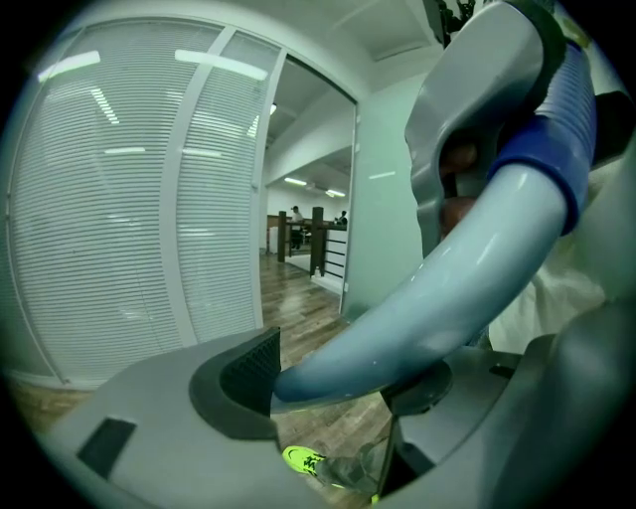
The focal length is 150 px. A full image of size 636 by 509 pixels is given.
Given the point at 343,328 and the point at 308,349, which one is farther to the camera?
the point at 343,328

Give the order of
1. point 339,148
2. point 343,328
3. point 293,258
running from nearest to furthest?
1. point 343,328
2. point 339,148
3. point 293,258

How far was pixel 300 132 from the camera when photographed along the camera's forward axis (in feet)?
9.267

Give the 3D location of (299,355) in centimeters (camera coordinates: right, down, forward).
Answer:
(-17.8, 83.1, 111.7)

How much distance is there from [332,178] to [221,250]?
13.971 feet

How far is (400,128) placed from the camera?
976mm

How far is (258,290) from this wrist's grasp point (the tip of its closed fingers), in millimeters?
987

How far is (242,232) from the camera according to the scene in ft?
2.785

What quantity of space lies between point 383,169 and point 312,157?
194.8 centimetres

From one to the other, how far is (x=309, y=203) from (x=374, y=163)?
3.410 metres

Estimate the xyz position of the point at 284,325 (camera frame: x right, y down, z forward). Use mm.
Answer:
(-384, 739, 1489)

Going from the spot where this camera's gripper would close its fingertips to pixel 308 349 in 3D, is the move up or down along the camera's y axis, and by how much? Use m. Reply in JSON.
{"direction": "down", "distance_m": 0.763}

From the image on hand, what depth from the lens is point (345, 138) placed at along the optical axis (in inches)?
78.75

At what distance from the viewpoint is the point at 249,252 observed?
89.7cm

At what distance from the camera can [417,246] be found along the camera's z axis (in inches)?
41.03

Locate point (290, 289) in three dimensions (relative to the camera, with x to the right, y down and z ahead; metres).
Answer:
(-0.485, 0.542, 2.353)

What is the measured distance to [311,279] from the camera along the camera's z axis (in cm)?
279.5

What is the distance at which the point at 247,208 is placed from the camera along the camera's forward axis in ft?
2.755

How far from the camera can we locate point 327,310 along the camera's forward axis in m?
1.824

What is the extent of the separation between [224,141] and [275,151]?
3925 mm

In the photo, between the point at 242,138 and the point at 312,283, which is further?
the point at 312,283

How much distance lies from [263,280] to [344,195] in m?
3.358

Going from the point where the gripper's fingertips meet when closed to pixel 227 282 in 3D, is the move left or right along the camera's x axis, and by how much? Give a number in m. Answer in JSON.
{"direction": "left", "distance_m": 0.587}

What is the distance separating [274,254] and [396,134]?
4.534 m

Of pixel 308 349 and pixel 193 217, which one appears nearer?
pixel 193 217

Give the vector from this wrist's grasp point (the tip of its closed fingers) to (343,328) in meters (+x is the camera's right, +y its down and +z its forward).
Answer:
(0.229, 0.717, 1.387)

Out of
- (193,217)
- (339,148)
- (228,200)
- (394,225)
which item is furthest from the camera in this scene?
(339,148)
